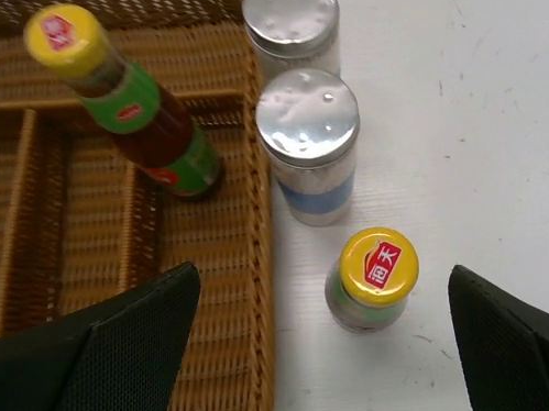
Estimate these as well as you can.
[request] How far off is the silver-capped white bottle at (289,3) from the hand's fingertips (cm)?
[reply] Around 18.4cm, I'd say.
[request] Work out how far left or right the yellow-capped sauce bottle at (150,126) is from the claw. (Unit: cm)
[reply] About 10.8cm left, I think.
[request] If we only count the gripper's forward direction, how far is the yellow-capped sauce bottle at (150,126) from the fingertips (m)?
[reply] Around 0.126m to go.
